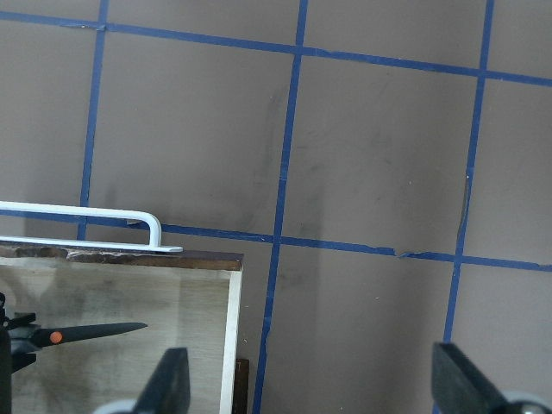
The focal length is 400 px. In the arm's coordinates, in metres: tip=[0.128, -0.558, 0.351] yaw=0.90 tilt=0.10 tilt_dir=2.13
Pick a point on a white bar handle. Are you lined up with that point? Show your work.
White bar handle: pixel (70, 210)
Going straight down, the gripper lands at: (279, 252)
Error right in the picture ~ -0.186 m
Error up in the picture ~ 0.059 m
Picture right, in the arm's axes = (cos(yaw), sin(yaw)) = (cos(0.90), sin(0.90)) = (0.622, 0.783)
Picture up, in the arm's axes = (-sin(yaw), cos(yaw)) = (-0.783, 0.622)
Move = error right * picture right + error up * picture up = -0.186 * (0.622, 0.783) + 0.059 * (-0.783, 0.622) = (-0.162, -0.109) m
Goal = tip + move = (0.128, -0.558) + (-0.162, -0.109) = (-0.034, -0.667) m
Distance to move = sqrt((-0.162)**2 + (-0.109)**2) = 0.195 m
Lined up (within 0.02 m)? 0.195 >= 0.02, so no
